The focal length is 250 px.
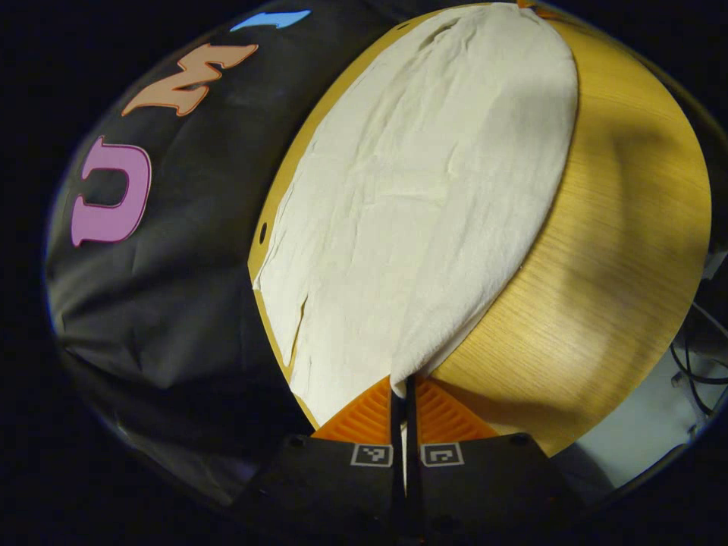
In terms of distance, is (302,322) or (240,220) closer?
(302,322)

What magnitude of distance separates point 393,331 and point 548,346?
0.09 meters

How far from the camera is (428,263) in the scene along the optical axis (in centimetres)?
12.5

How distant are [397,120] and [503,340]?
0.20 metres

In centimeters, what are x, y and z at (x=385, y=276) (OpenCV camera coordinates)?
(1.4, 0.2, 15.5)

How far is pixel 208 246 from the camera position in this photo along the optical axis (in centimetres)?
56.8

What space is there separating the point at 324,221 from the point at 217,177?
19.37 inches

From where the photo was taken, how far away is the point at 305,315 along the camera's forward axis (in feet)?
0.82

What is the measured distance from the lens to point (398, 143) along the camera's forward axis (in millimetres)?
164

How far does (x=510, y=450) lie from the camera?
0.147ft

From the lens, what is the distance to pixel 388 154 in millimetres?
171

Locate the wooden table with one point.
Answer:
[625,251]

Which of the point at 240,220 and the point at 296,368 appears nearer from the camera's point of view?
the point at 296,368

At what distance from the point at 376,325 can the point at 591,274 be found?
0.13 meters

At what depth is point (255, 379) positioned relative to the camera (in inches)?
26.88

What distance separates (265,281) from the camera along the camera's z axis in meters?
0.42

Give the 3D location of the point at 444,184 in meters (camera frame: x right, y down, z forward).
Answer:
(0.044, -0.058, 0.125)
